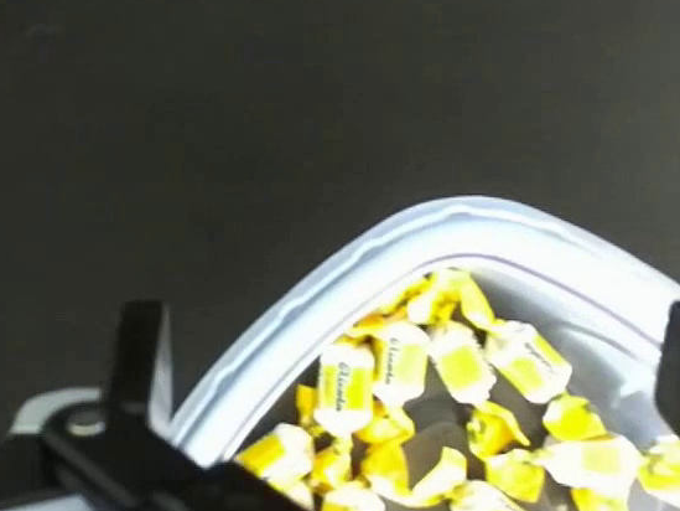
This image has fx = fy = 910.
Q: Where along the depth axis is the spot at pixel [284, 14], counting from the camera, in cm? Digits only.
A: 27.1
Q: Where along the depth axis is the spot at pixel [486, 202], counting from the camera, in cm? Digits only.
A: 22.9
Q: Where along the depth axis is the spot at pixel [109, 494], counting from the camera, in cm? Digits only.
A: 9.9
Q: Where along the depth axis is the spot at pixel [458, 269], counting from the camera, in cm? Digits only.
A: 26.8
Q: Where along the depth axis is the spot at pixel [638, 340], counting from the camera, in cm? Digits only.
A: 24.1
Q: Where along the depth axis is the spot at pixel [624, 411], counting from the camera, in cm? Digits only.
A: 28.1
